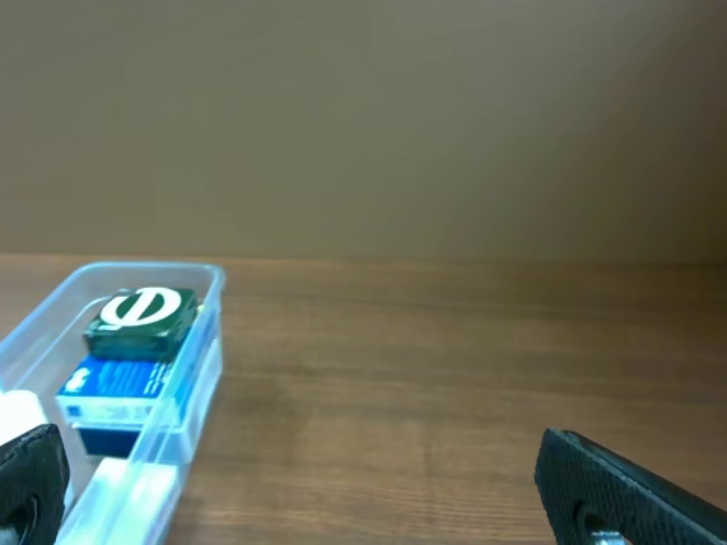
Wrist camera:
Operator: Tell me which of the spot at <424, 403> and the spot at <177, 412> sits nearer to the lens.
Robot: the spot at <177, 412>
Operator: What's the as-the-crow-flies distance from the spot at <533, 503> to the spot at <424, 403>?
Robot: 11.0 cm
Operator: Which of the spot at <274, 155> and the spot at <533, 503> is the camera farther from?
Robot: the spot at <274, 155>
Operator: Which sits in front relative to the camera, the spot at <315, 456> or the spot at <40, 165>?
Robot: the spot at <315, 456>
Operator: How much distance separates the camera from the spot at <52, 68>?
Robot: 51.6 cm
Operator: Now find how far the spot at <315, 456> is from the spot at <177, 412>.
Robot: 11.1 cm
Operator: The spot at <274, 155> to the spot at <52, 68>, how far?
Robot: 26.7 cm
